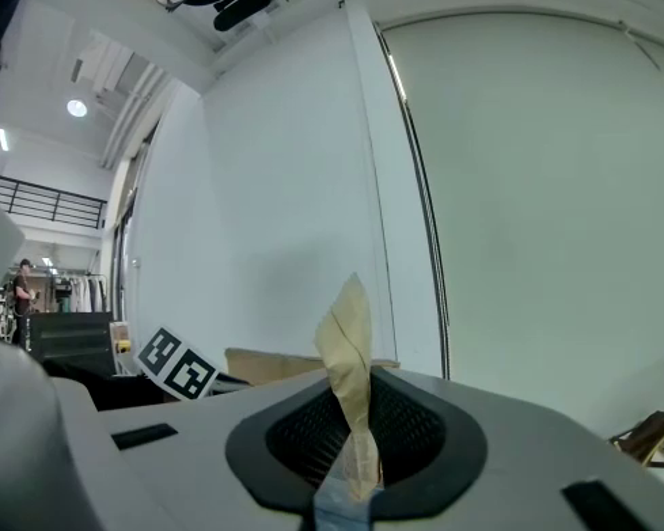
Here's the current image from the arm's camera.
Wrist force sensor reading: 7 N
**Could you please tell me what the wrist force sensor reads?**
7 N

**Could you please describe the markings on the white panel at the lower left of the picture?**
It has two black square markers with blocky white patterns inside them.

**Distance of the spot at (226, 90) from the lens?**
Approx. 1009 millimeters.

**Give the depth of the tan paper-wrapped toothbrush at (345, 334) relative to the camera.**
Approx. 97 millimeters.

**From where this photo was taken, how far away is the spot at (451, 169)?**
Approx. 543 millimeters.

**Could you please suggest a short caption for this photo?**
Gripper view inside a white-walled room

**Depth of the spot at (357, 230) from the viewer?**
Approx. 514 millimeters.

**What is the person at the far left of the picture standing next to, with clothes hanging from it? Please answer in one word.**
Rack

